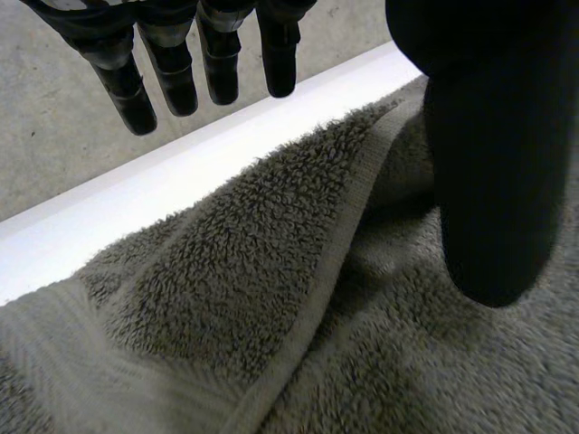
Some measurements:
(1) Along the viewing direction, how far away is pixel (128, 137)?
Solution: 62cm
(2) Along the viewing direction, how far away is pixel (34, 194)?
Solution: 57cm
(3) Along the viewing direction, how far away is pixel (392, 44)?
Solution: 85cm
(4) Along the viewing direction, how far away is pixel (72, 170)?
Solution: 59cm
